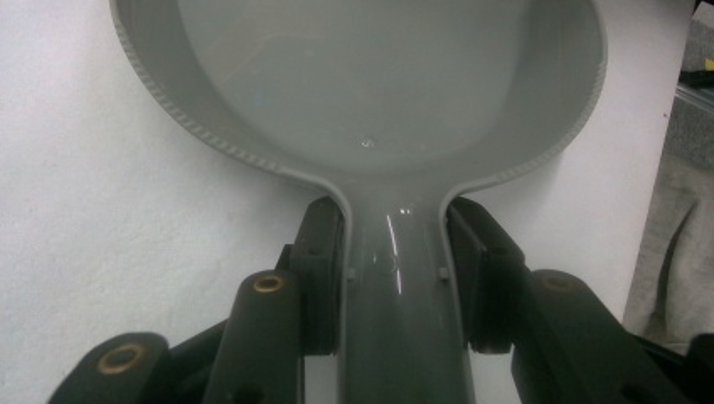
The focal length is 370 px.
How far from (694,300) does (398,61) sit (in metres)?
0.292

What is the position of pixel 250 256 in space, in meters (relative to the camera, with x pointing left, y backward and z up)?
(0.035, -0.120, -0.018)

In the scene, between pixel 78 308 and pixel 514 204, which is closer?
pixel 78 308

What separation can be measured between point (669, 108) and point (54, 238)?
257 mm

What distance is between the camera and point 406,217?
0.092 m

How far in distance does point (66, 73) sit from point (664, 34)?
10.97 inches

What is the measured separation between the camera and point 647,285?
29.3cm

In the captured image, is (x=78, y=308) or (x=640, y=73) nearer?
(x=78, y=308)

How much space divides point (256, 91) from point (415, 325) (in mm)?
109

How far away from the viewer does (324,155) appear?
0.126 m

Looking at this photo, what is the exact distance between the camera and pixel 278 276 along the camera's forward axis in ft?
0.236

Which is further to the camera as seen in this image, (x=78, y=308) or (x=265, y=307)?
(x=78, y=308)

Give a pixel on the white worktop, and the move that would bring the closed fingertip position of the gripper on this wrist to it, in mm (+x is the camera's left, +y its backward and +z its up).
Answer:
(108, 219), offset (91, -5, 2)

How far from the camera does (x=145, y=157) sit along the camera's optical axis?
128 millimetres

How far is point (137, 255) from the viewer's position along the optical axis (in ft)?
0.380

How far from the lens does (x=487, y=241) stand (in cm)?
7.5

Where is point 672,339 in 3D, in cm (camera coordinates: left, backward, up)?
(-23.5, -27.0, -10.2)

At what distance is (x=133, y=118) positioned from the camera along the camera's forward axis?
0.132 meters
